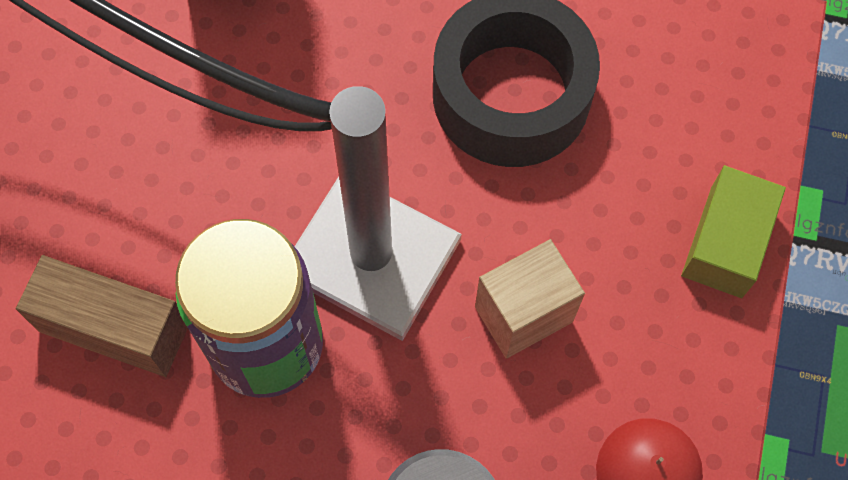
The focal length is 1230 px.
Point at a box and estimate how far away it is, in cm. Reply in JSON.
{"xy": [733, 232], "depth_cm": 78.7}
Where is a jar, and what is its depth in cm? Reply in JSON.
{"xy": [250, 307], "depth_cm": 66.5}
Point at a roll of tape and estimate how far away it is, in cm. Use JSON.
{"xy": [531, 33], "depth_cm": 85.3}
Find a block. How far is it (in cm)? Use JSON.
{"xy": [528, 298], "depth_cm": 74.5}
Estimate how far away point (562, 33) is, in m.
0.825
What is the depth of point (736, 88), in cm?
86.5
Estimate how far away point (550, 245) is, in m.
0.757
